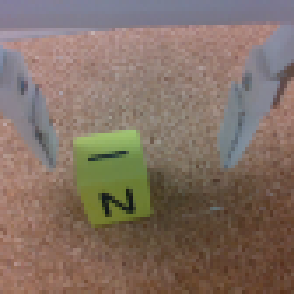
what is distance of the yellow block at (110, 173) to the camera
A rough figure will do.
The yellow block at (110, 173) sits about 18 centimetres away.
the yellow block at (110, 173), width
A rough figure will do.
The yellow block at (110, 173): about 3 centimetres.
